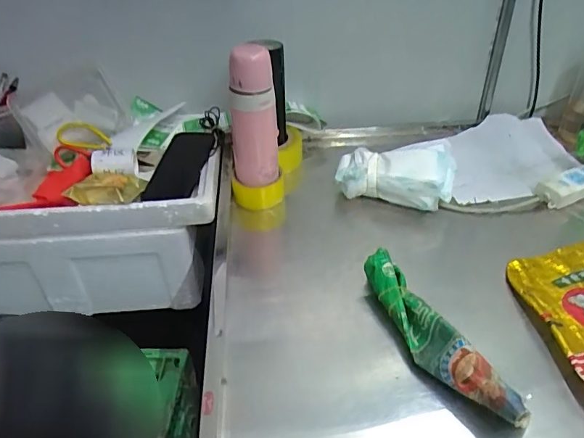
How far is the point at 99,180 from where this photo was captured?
75.5 centimetres

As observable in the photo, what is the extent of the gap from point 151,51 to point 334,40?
316 millimetres

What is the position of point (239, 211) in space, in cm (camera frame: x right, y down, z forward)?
(-8.4, -1.2, 77.4)

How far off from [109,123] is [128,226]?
0.823ft

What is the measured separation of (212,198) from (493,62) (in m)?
0.623

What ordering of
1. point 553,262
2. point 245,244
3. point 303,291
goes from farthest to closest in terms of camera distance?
point 303,291 → point 245,244 → point 553,262

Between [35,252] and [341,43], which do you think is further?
[341,43]

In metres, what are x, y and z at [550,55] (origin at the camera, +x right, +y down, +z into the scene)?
(0.527, -0.334, 0.941)

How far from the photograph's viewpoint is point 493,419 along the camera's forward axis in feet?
1.589

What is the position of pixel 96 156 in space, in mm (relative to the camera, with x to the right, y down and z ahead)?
(-322, -103, 803)

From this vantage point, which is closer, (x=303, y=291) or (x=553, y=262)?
(x=553, y=262)

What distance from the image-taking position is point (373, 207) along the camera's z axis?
79.6 centimetres

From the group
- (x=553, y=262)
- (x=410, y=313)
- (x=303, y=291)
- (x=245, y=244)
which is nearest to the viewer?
(x=410, y=313)

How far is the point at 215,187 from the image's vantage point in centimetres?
81.0

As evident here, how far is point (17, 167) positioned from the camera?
28.78 inches

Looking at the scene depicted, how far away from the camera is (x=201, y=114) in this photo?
35.57 inches

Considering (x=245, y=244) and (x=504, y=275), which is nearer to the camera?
(x=504, y=275)

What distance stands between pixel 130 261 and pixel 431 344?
49.1 cm

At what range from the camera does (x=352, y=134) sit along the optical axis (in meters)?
0.919

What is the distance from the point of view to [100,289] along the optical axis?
2.684 feet

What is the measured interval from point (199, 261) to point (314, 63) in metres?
0.437

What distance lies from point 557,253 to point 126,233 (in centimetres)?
64.4

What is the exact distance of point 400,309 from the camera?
0.570m
